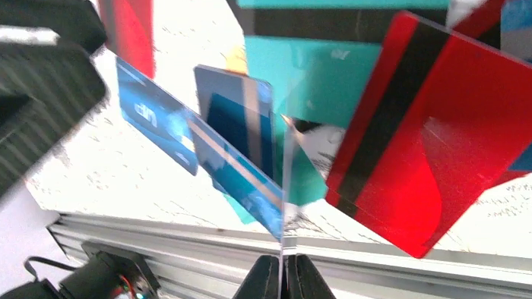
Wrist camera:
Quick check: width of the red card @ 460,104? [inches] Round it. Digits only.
2
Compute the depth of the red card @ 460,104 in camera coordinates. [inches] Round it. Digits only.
4
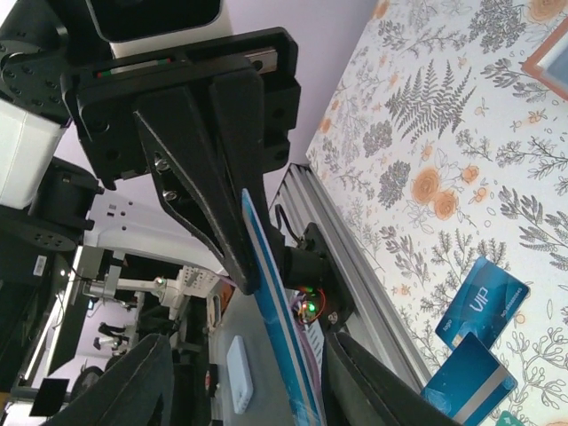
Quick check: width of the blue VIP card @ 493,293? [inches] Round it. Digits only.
2
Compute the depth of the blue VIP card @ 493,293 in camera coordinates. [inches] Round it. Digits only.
12
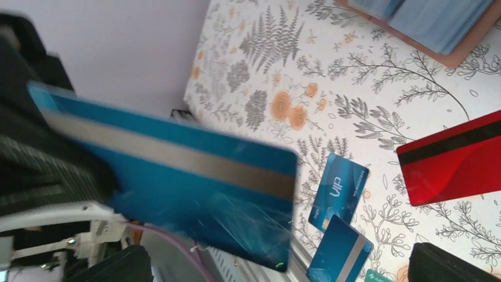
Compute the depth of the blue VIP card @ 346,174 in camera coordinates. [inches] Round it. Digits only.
11
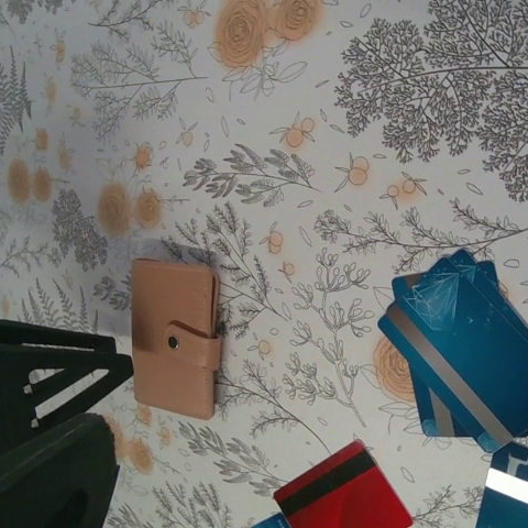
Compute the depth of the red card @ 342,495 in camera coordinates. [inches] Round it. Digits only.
11
